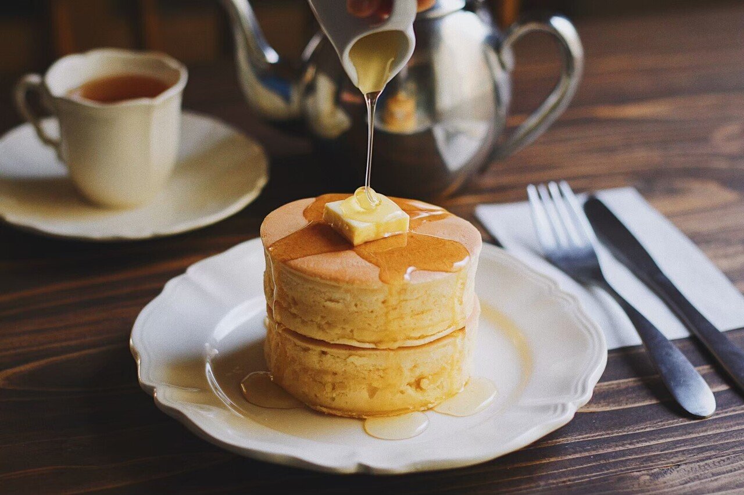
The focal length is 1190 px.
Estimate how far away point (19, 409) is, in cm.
55.7
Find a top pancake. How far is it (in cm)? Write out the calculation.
Position in the image: (350, 258)
Edge pixels: (263, 244), (479, 250)
Span in pixels = √((479 - 263)² + (250 - 244)²) = 216 px
Actual span ≈ 10.2 cm
Depth = focal length × actual span / span in pixels = 1190 × 10.2 / 216 = 56.2 cm
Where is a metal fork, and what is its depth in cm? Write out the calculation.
Position in the image: (587, 270)
Edge pixels: (529, 185), (709, 415)
Span in pixels = √((709 - 529)² + (415 - 185)²) = 292 px
Actual span ≈ 17.0 cm
Depth = focal length × actual span / span in pixels = 1190 × 17.0 / 292 = 69.3 cm
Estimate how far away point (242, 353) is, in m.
0.597
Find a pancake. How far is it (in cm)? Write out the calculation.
Position in the image: (369, 276)
Edge pixels: (266, 272), (473, 282)
Span in pixels = √((473 - 266)² + (282 - 272)²) = 207 px
Actual span ≈ 9.6 cm
Depth = focal length × actual span / span in pixels = 1190 × 9.6 / 207 = 55.2 cm
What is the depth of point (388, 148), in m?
0.701
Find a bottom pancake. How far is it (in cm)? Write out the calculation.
Position in the image: (369, 370)
Edge pixels: (271, 370), (469, 370)
Span in pixels = 469 - 271 = 198 px
Actual span ≈ 9.3 cm
Depth = focal length × actual span / span in pixels = 1190 × 9.3 / 198 = 55.9 cm
